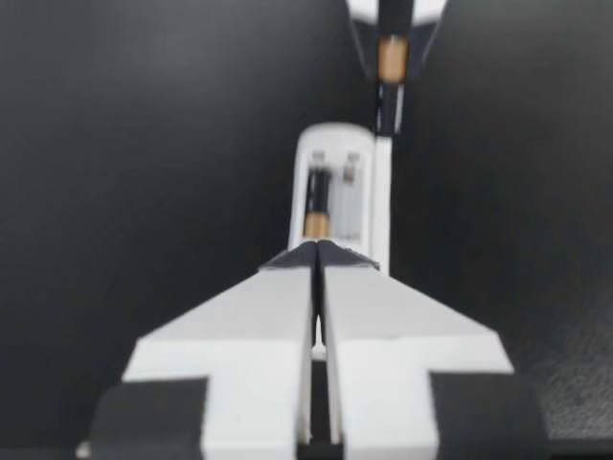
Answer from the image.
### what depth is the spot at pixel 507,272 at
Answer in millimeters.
320 millimeters

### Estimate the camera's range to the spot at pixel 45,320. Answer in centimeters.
31.2 centimeters

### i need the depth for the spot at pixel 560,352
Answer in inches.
11.7 inches

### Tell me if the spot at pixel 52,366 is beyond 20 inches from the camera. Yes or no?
no

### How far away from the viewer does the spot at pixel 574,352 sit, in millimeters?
298 millimeters

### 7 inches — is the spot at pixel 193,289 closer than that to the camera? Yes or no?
no

